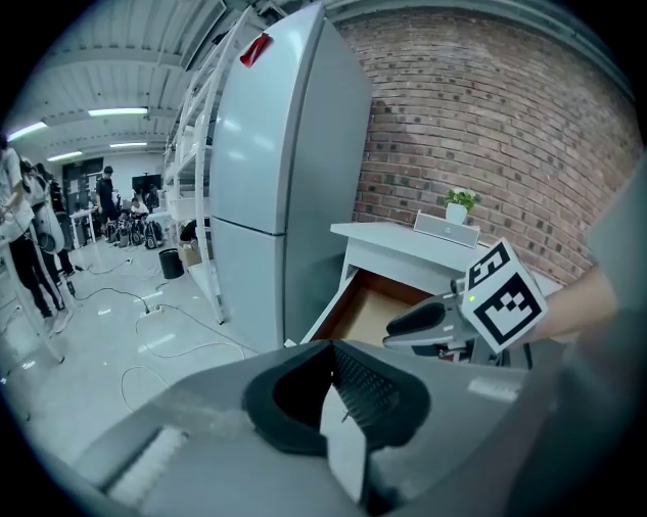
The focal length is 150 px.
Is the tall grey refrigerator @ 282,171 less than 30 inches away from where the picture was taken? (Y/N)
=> Y
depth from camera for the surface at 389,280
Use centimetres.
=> 43.9
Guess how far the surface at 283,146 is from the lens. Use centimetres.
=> 32.7
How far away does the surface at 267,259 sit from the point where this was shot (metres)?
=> 0.446
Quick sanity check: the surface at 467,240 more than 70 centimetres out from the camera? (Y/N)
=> N
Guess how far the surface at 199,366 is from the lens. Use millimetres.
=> 571
